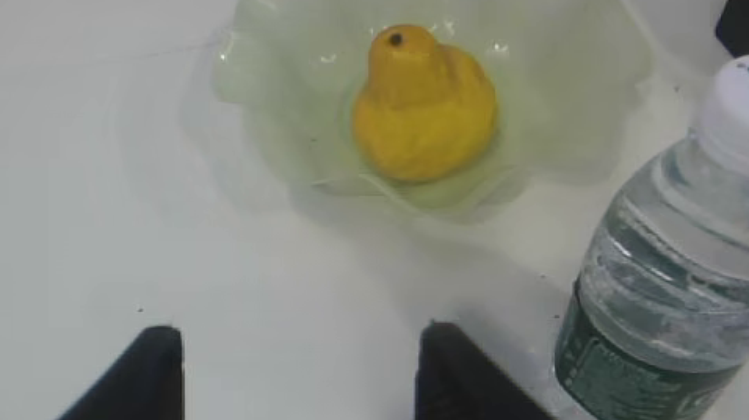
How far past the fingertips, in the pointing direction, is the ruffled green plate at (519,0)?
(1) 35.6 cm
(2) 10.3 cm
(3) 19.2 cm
1

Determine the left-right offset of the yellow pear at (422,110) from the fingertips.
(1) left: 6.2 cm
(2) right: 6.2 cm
2

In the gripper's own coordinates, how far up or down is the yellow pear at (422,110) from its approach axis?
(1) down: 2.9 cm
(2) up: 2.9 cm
1

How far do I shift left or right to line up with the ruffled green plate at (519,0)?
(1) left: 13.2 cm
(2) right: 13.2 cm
2

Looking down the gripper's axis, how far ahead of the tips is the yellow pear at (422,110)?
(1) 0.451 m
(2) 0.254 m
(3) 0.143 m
2

